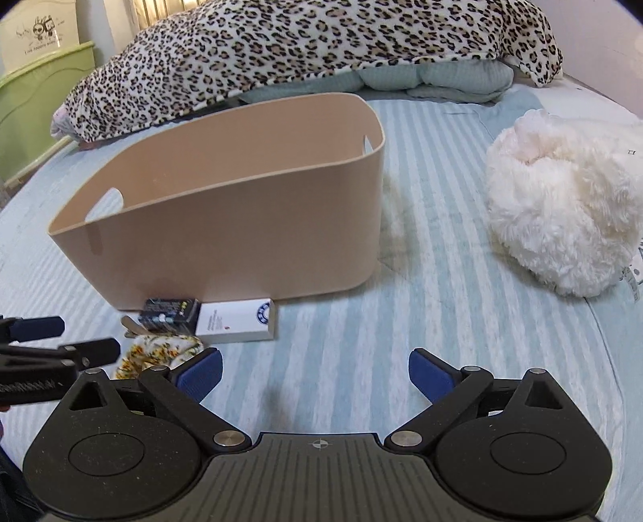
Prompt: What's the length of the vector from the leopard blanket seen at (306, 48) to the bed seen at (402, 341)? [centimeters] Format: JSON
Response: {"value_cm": 63}

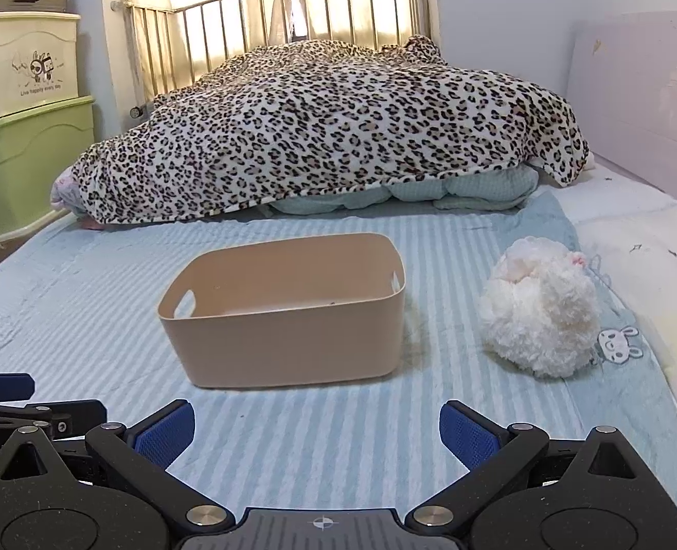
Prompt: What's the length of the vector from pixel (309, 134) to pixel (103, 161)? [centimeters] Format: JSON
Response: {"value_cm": 66}

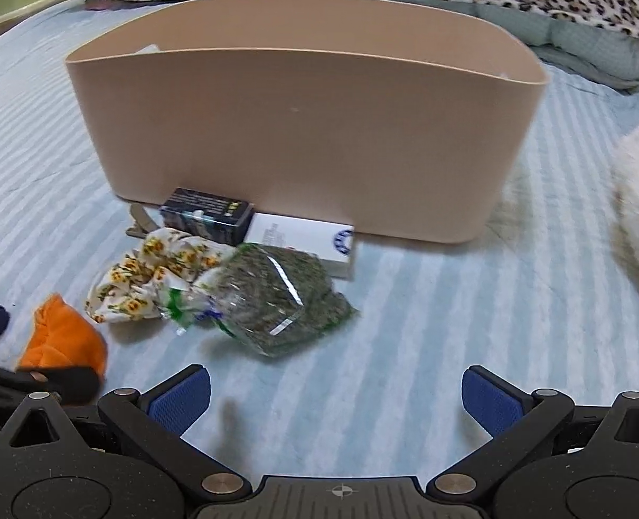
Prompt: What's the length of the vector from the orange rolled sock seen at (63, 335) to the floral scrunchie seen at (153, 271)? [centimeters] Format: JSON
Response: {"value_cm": 6}

